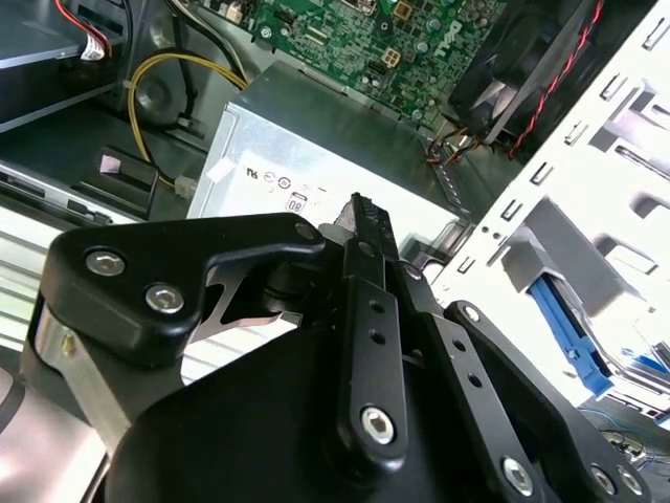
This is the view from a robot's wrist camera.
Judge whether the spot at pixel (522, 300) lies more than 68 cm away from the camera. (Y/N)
N
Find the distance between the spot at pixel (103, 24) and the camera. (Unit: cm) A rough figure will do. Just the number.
31
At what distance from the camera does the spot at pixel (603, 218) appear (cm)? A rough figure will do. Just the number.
39
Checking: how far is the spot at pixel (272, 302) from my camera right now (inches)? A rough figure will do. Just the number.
4
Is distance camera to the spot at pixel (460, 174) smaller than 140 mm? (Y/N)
N
